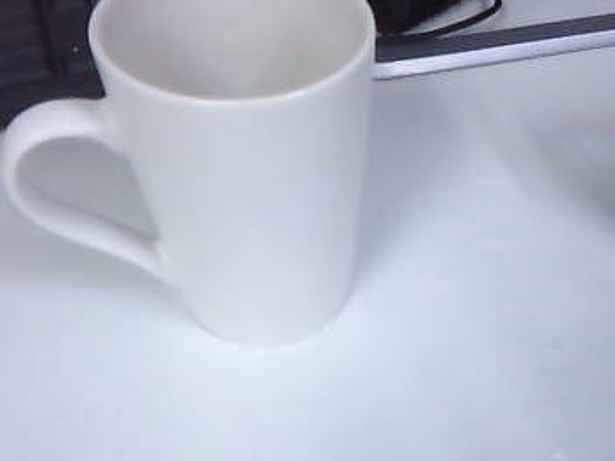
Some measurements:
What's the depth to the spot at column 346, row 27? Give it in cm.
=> Somewhere near 26.8 cm.
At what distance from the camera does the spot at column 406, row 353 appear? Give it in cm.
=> Roughly 31.4 cm from the viewpoint.
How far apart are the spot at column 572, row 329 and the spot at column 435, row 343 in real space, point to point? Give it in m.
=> Close to 0.058 m.
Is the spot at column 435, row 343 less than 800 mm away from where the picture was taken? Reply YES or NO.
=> YES
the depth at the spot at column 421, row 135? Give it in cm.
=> It's about 40.9 cm away.
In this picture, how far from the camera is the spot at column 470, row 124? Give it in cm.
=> 41.3 cm, roughly.
